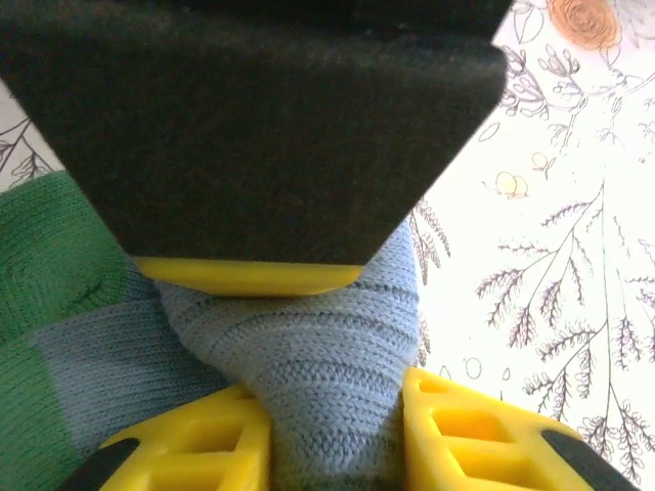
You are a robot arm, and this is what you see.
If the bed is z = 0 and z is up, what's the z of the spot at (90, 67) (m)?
It's 0.09 metres up.
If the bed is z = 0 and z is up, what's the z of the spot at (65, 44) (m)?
Its height is 0.09 metres.
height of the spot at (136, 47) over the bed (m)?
It's 0.09 metres up.
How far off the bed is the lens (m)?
It's 0.12 metres up.
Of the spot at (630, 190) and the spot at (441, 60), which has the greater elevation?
It's the spot at (441, 60).
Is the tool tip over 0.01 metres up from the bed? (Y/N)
Y
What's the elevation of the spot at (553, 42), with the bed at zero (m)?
It's 0.00 metres up.
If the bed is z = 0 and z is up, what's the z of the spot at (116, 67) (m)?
Its height is 0.09 metres.
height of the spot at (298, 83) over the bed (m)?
Its height is 0.09 metres.
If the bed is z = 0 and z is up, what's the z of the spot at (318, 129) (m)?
Its height is 0.08 metres.
